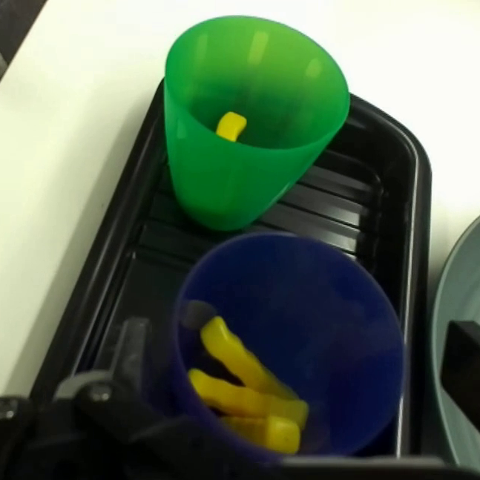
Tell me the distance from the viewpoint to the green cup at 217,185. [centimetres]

23.3 cm.

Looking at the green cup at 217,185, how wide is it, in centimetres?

7.4 cm.

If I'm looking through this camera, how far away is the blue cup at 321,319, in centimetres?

21.1 cm.

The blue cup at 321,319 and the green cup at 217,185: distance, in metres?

0.071 m.

